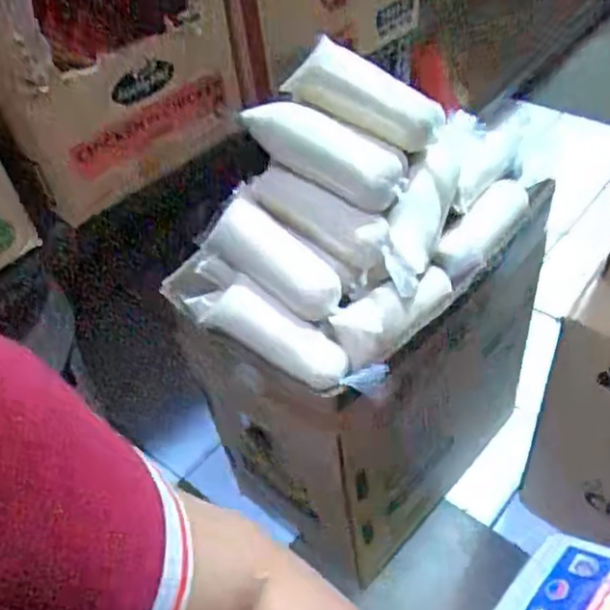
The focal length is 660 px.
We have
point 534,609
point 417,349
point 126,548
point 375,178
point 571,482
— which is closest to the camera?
point 126,548

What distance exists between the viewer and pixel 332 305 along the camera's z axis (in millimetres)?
554

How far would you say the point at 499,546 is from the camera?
86.7 cm

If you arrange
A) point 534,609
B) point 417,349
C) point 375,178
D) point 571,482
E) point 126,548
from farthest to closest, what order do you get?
point 571,482 → point 417,349 → point 375,178 → point 534,609 → point 126,548

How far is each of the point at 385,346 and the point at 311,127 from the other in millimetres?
194

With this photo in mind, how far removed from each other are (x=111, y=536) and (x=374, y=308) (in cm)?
35.3

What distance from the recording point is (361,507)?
0.732 meters

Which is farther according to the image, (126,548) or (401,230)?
(401,230)

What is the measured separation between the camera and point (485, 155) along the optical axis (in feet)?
2.099

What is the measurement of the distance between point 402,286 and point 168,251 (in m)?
0.242

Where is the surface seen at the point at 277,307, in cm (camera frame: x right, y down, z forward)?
(-2.4, 0.3, 58.4)

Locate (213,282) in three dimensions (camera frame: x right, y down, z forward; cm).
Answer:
(-8.5, -2.0, 63.2)

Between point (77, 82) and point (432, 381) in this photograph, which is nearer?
point (77, 82)

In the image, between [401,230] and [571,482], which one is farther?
[571,482]

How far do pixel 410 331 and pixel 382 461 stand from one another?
0.615 feet

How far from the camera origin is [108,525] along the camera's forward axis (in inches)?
9.85

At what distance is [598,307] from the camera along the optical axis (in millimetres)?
630

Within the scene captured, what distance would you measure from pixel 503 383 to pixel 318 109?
476 mm

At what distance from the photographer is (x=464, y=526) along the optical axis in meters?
0.888

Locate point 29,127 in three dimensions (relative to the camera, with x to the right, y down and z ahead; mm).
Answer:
(-240, -154, 606)

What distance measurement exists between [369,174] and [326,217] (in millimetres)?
52

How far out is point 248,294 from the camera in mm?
596

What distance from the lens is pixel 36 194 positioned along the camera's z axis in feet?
2.069
